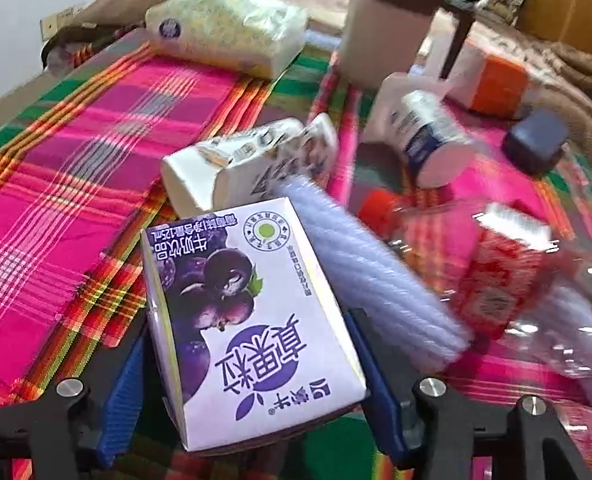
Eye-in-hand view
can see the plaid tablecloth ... Yes.
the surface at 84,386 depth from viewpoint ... 6.8cm.
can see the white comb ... No.
